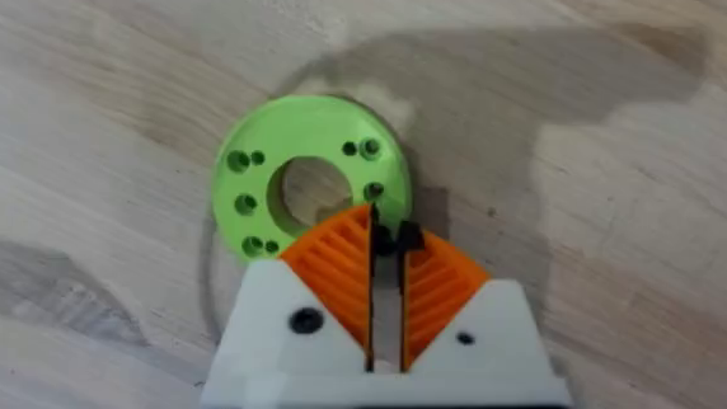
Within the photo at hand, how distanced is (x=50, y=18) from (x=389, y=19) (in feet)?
0.50

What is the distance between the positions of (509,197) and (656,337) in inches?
4.06

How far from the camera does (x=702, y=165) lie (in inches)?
7.98

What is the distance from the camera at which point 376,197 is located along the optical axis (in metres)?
0.20

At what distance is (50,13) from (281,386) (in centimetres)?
20.6

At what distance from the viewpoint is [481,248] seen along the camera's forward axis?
0.22 metres

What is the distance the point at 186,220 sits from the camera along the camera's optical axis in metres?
0.23

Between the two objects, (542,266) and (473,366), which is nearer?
(473,366)

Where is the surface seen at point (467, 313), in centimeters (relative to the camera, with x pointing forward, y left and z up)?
(13.6, -3.0, -3.2)

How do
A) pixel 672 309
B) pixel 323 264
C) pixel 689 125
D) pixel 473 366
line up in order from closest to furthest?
1. pixel 473 366
2. pixel 323 264
3. pixel 689 125
4. pixel 672 309

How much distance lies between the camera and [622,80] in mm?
198

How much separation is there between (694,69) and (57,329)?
0.33m

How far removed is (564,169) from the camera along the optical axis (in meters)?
0.21

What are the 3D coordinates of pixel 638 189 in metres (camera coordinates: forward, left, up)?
(0.208, -0.126, 0.007)

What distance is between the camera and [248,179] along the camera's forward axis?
0.20 m

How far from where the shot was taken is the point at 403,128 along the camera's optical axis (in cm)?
21.1

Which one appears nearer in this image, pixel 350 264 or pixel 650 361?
pixel 350 264
